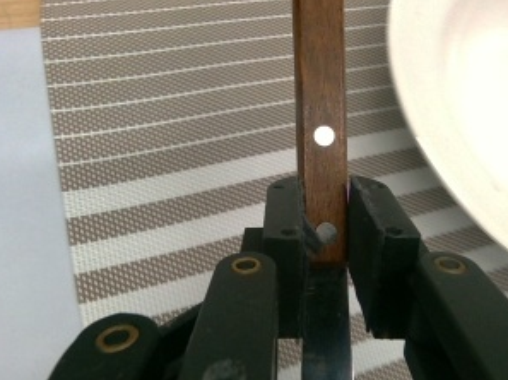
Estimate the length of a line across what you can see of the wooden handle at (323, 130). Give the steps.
True size ≈ 1.3 cm
Endpoints: (296, 132), (344, 130)
Size in the image = √((344 − 296)² + (132 − 130)²) = 48 px
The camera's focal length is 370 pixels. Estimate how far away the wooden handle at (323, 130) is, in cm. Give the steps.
Depth = focal length × true size / size in the image = 370 × 1.3 / 48 = 10.0 cm
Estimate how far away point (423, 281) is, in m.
0.07
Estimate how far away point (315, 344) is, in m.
0.09
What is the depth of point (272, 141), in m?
0.17
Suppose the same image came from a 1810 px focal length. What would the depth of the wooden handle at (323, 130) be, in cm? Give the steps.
Depth = focal length × true size / size in the image = 1810 × 1.3 / 48 = 49.0 cm
